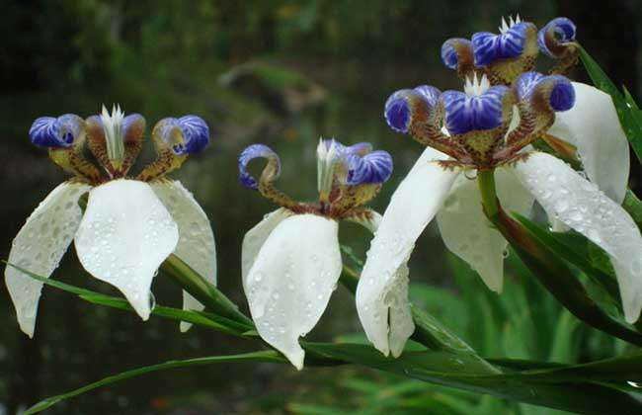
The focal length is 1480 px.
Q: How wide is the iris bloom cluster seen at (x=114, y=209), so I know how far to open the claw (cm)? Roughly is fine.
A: 6 cm.
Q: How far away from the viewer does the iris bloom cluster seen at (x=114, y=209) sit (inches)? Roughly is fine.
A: 13 in.
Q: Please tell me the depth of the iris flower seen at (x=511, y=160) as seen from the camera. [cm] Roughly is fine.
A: 33 cm.
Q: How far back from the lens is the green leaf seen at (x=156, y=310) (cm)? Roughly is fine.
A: 33 cm.
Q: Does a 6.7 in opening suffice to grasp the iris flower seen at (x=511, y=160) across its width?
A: Yes.
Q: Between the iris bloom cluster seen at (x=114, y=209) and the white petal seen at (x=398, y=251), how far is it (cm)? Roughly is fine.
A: 7 cm.
